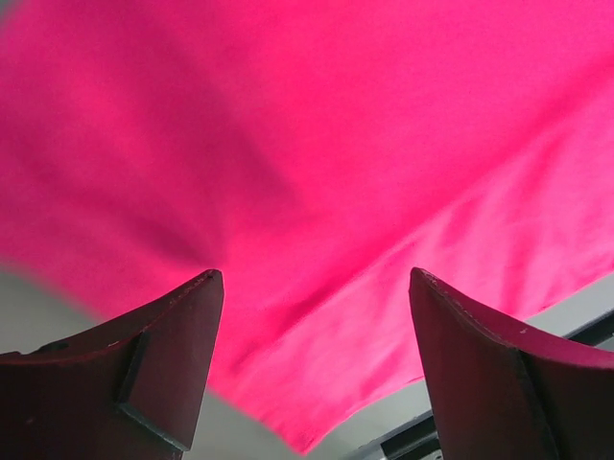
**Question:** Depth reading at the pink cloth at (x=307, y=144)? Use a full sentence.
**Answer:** The depth at the pink cloth at (x=307, y=144) is 14.6 cm.

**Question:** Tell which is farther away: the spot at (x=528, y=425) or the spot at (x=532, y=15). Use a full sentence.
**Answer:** Of the spot at (x=528, y=425) and the spot at (x=532, y=15), the more distant from the viewpoint is the spot at (x=532, y=15).

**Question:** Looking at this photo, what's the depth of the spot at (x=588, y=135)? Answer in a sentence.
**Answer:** The distance between the camera and the spot at (x=588, y=135) comes out to 17.5 cm.

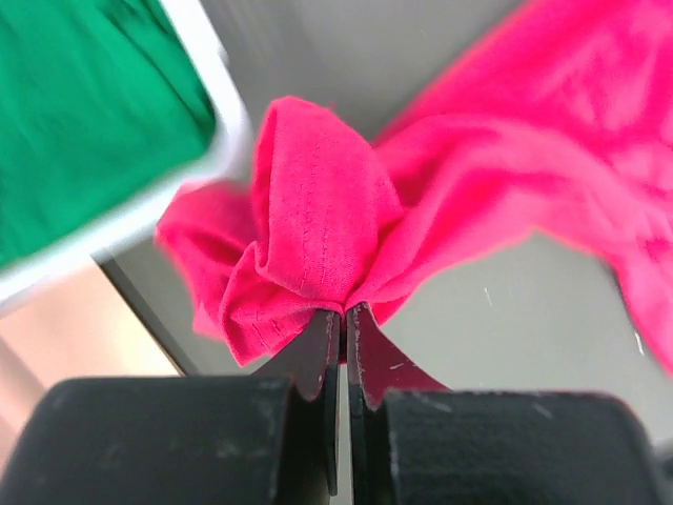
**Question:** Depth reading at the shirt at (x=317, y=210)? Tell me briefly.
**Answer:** The depth at the shirt at (x=317, y=210) is 12.4 cm.

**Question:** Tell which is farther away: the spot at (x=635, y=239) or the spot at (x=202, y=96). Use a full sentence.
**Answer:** Of the spot at (x=635, y=239) and the spot at (x=202, y=96), the more distant from the viewpoint is the spot at (x=635, y=239).

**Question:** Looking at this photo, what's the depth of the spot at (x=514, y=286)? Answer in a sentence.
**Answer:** The distance between the camera and the spot at (x=514, y=286) comes out to 35.1 cm.

